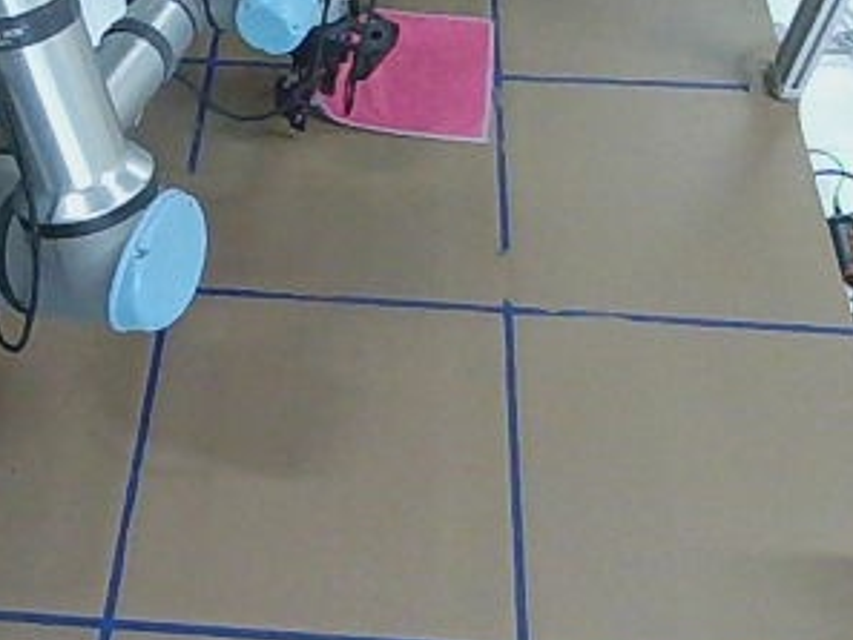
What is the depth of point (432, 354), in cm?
119.6
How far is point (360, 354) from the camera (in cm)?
119.9
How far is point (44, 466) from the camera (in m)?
1.12
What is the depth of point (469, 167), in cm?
136.2
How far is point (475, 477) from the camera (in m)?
1.11
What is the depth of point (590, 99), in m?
1.44
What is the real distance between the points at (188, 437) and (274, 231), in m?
0.30
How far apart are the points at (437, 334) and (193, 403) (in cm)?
29.1
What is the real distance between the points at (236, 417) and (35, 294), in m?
0.35
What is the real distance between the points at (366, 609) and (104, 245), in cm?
45.5
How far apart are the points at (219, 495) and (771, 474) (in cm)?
58.1
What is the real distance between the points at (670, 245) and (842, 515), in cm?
37.5
